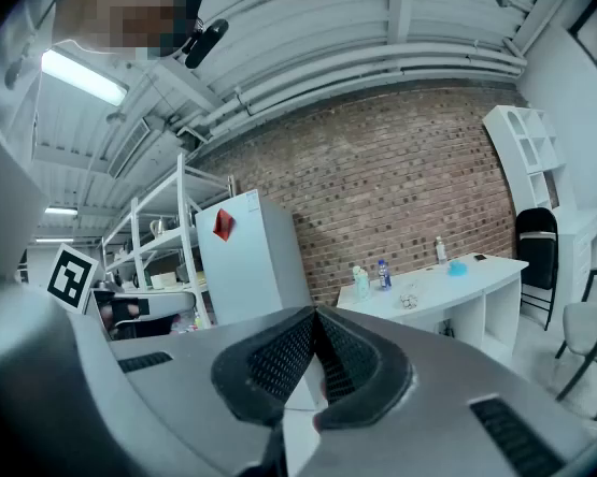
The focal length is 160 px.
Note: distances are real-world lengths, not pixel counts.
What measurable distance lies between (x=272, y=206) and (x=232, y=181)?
0.817 meters

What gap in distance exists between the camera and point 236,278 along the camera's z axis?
2.991ft

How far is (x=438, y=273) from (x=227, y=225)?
4.621 feet

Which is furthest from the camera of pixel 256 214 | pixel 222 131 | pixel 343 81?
pixel 222 131

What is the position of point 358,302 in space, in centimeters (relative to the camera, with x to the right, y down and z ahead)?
(36.2, 39.7, 92.0)

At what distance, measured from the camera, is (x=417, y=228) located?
1.096 m

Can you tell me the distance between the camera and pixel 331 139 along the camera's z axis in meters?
1.291

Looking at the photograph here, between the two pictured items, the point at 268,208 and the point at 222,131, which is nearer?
the point at 268,208

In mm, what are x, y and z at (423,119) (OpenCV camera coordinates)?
(1110, -1076, 999)

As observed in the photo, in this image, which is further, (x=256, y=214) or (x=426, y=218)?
(x=426, y=218)

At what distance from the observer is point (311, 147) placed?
4.448 ft

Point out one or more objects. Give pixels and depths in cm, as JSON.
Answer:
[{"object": "rough brick wall", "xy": [422, 189], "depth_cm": 106.5}]

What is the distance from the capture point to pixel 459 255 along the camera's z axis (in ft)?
3.196

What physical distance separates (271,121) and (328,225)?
126.0 cm

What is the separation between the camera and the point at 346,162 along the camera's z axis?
1.259 m

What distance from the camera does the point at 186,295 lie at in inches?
7.48

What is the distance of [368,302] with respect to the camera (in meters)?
0.878

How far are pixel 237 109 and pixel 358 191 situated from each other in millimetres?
1474
